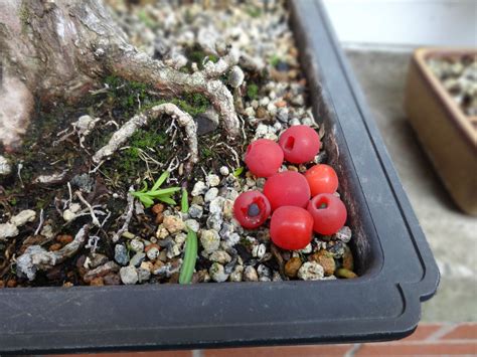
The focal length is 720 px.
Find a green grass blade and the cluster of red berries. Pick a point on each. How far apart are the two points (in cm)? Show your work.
Green grass blade: pixel (189, 258), depth ≈ 15.4 cm
Cluster of red berries: pixel (291, 191), depth ≈ 15.7 cm
Difference across the image ≈ 2.6 cm
Depth difference = 15.7 - 15.4 = 0.3 cm
Distance = √(difference across the image² + depth difference²) = √(2.6² + 0.3²) = 2.6 cm
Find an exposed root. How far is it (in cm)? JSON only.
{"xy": [144, 122], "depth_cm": 16.8}
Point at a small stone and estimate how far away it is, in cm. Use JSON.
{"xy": [101, 272], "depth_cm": 15.4}
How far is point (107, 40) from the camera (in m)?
0.17
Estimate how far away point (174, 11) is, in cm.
25.0
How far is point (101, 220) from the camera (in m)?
0.16
